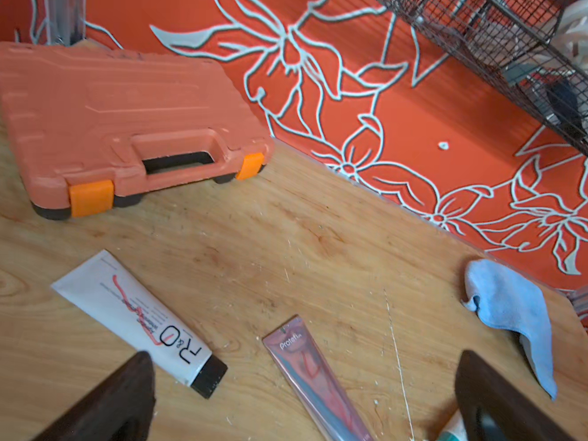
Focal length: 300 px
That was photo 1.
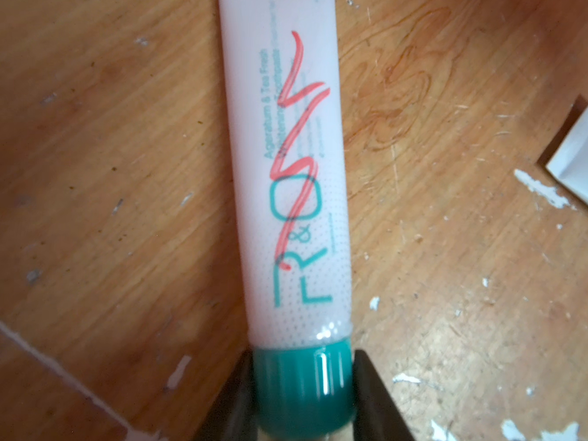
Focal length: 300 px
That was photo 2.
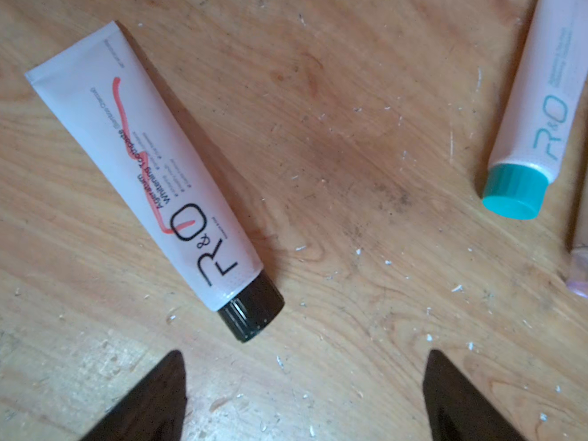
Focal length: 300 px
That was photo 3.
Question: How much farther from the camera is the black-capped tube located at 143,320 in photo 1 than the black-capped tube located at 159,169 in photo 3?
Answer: 120 millimeters.

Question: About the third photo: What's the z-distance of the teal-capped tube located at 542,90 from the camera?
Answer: Roughly 169 millimeters.

